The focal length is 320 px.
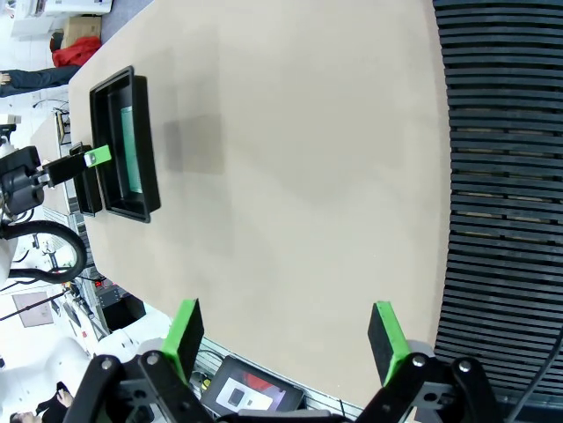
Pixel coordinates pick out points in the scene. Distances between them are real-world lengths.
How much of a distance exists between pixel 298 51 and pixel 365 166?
134mm

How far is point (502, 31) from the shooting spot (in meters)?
0.15

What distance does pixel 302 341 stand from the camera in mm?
387

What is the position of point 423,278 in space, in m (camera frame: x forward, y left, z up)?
(0.268, -0.132, -0.053)

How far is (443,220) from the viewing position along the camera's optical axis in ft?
0.80

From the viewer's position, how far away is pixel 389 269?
0.29m

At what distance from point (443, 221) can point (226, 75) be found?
0.29m

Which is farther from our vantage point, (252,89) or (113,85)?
(113,85)

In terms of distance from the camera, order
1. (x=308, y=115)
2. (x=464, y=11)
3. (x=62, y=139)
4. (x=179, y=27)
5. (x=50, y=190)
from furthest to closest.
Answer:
(x=50, y=190) > (x=62, y=139) > (x=179, y=27) > (x=308, y=115) > (x=464, y=11)

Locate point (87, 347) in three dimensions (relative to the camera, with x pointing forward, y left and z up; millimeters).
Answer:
(1954, 1483, -973)

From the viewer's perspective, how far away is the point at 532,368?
19.0 centimetres

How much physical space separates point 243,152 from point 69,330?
3152 millimetres

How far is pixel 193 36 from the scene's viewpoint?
0.37 metres

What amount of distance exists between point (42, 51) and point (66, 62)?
663 mm

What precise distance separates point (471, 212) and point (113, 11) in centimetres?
299.3

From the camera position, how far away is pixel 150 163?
361 millimetres

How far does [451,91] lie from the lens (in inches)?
7.67

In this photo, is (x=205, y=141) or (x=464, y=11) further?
(x=205, y=141)

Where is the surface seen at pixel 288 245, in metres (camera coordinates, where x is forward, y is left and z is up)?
(0.359, -0.009, -0.028)

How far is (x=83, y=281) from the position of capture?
5.339 feet

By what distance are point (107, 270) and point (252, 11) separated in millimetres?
780

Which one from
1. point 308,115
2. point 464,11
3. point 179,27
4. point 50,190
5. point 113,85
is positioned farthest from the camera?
point 50,190
